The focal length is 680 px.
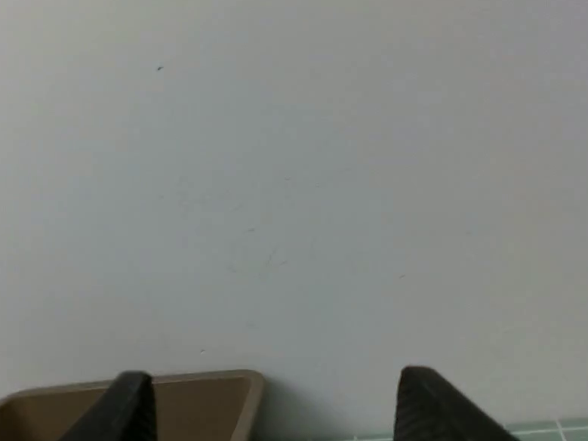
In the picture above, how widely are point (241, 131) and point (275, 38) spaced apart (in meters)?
0.09

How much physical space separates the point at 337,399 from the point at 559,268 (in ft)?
0.81

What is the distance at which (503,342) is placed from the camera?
64.9 centimetres

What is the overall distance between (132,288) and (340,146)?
25.2 centimetres

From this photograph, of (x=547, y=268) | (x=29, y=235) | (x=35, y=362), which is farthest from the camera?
(x=35, y=362)

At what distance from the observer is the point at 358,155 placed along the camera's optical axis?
604 millimetres

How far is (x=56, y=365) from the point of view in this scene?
2.364 ft

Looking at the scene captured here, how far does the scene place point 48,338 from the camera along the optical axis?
2.331 ft

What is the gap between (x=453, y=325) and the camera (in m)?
0.65

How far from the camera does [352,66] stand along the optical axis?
0.58m

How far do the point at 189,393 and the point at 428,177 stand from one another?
0.32m

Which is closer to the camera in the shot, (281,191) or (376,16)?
(376,16)

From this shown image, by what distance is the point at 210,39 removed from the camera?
582 millimetres

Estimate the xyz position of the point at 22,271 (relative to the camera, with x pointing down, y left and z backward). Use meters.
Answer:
(0.052, 0.278, -0.686)

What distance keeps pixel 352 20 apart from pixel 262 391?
34.3 cm

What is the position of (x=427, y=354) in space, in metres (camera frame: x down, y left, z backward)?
(0.129, -0.128, -0.663)

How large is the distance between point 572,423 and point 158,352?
41.0 cm

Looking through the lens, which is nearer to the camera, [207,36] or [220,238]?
[207,36]

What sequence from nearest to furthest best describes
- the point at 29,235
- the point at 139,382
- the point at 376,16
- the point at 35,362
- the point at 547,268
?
the point at 139,382 → the point at 376,16 → the point at 547,268 → the point at 29,235 → the point at 35,362

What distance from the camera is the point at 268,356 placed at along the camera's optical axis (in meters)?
0.69

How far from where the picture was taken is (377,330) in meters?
0.66

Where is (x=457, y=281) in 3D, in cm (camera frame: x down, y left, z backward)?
(5.6, -14.9, -63.3)

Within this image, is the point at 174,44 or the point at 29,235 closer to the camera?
the point at 174,44
